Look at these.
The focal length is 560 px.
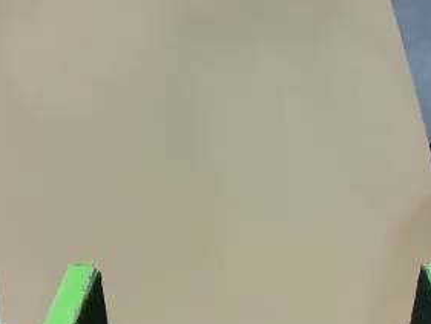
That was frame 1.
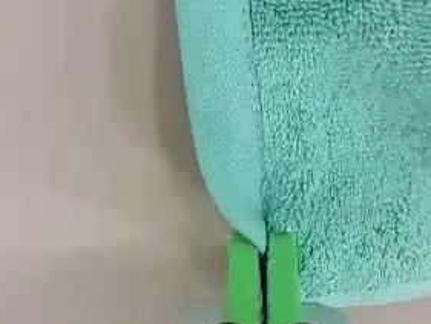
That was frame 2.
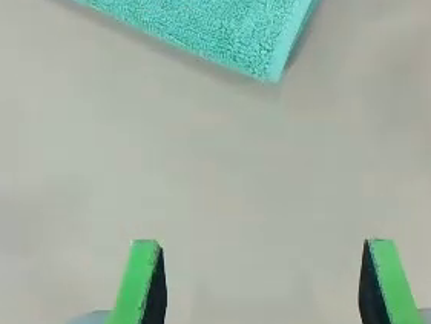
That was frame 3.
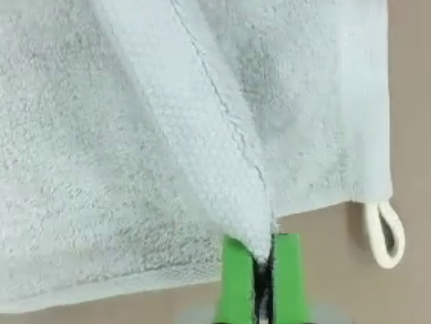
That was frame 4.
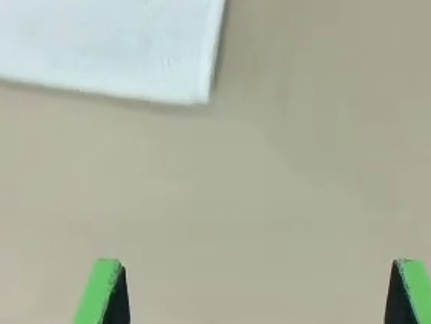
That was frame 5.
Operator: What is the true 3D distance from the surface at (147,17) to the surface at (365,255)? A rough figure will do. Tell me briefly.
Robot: Looks like 8 inches.
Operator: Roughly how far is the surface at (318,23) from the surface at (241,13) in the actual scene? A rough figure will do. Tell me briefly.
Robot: Roughly 2 inches.
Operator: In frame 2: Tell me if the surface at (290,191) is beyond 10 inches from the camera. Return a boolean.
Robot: False
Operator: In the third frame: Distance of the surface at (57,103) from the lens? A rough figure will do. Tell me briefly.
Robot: I'd estimate 13 inches.
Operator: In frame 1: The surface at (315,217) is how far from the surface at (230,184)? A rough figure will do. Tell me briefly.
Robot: Just about 5 inches.
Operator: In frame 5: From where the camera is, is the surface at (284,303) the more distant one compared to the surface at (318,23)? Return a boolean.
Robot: True
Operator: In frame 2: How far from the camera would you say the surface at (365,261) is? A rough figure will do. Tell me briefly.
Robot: 6 inches, roughly.
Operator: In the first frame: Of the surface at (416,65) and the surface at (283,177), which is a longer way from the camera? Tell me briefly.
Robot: I think the surface at (416,65).
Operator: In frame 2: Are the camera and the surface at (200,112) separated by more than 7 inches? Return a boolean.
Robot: False
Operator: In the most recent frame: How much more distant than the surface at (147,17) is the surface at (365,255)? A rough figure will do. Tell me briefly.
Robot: 2 inches more distance.
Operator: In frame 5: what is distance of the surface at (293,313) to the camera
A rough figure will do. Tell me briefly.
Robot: Looks like 15 inches.
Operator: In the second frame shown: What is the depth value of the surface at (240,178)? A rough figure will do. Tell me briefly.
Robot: It's roughly 6 inches from the lens.
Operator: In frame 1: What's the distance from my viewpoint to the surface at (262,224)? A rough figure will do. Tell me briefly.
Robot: Roughly 27 inches from the viewpoint.
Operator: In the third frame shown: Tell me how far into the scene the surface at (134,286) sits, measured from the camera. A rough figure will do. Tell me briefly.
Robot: It's roughly 5 inches from the lens.
